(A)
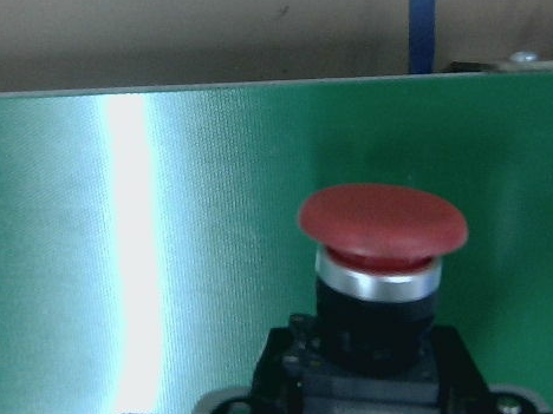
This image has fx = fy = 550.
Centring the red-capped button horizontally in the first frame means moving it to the left.
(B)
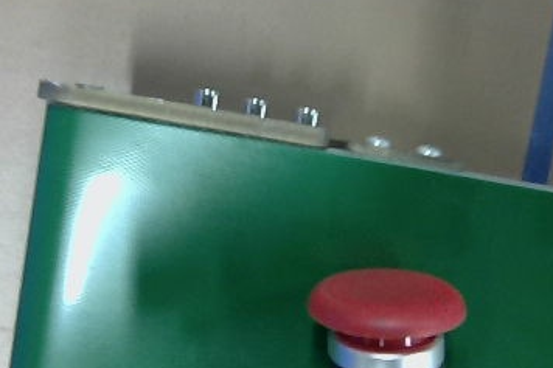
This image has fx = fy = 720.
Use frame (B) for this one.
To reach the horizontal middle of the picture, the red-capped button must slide left.
